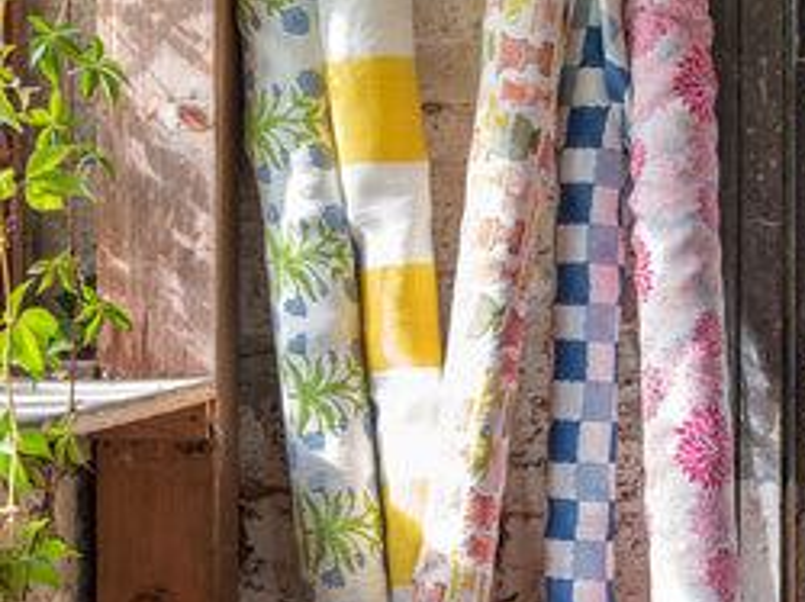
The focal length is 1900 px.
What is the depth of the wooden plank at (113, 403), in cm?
236.9
